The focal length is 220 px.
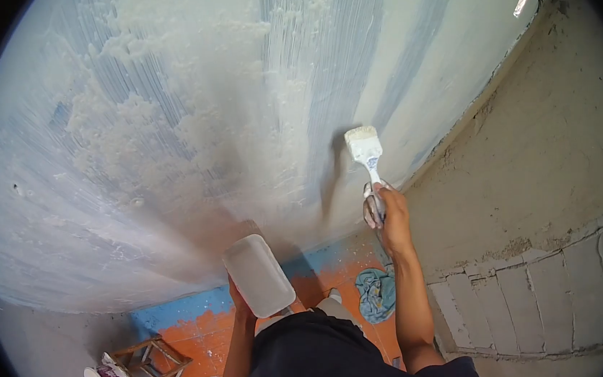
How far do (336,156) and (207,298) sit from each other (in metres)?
1.501

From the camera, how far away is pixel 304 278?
1503mm

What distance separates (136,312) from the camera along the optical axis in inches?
49.89

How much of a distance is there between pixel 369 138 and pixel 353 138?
3.2 cm

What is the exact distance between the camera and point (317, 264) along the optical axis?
1.555m

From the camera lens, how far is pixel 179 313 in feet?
4.326

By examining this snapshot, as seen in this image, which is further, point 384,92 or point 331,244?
point 331,244

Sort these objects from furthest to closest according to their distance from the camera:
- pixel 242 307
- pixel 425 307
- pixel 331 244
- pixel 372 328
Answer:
pixel 331 244, pixel 372 328, pixel 242 307, pixel 425 307

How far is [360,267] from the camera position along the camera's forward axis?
155.0cm

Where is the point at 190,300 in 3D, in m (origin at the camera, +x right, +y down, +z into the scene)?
(-0.852, 0.830, 1.380)

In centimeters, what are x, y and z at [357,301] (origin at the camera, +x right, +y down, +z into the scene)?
(39.6, 80.6, 141.2)

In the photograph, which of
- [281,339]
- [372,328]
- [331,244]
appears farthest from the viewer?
[331,244]

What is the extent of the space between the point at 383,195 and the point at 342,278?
1.344 metres

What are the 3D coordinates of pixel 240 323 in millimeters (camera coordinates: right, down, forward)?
(-153, 328, 459)

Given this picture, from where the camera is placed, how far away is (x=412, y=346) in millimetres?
329

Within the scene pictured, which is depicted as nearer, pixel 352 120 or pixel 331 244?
pixel 352 120

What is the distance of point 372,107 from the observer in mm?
374

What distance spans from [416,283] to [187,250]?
2.030 ft

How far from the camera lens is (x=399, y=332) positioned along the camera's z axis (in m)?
0.366

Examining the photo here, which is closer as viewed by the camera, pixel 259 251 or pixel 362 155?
pixel 362 155

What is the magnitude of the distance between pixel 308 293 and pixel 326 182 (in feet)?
3.727

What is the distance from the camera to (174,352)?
117.5cm

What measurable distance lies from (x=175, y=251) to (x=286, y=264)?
112.2 centimetres
